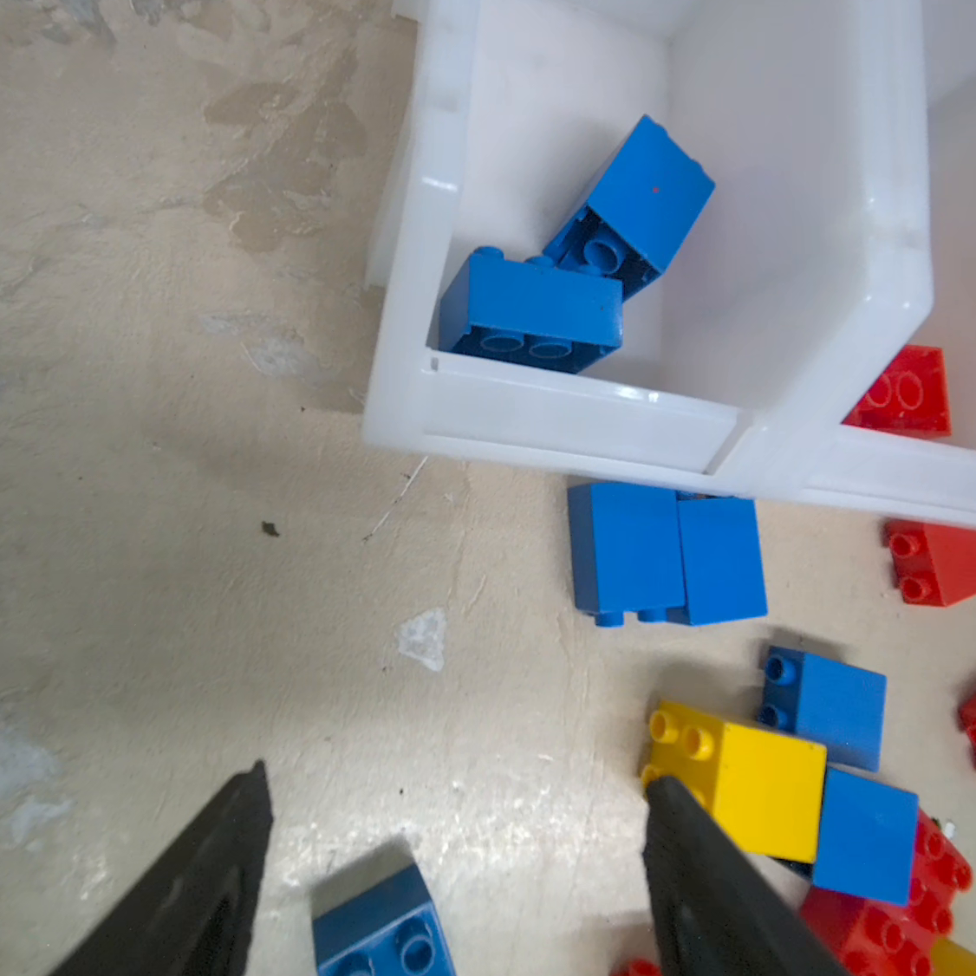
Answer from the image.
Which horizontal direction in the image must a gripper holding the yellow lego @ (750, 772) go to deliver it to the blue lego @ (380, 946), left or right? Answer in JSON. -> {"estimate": "left"}
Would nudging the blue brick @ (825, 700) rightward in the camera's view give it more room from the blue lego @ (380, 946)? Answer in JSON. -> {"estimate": "yes"}
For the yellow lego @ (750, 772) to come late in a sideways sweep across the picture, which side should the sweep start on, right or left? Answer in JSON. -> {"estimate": "left"}
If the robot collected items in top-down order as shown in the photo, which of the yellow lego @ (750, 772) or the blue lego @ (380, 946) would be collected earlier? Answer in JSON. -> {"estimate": "the yellow lego"}
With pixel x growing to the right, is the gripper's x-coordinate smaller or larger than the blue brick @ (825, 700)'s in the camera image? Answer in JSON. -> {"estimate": "smaller"}
